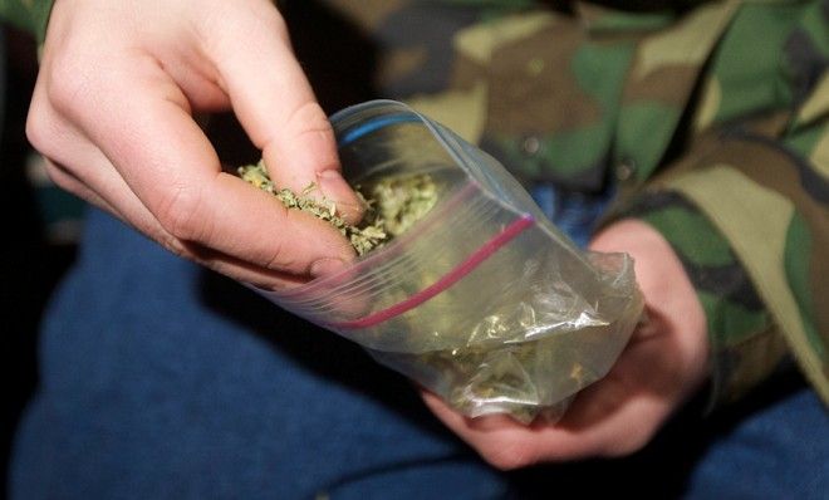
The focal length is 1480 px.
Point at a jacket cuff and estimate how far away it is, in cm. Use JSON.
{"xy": [719, 297], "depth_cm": 61.2}
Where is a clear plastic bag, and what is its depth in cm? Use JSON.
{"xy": [471, 278], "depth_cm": 49.4}
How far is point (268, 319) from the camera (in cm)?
68.5
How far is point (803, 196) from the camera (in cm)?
61.1
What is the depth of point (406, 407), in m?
0.67
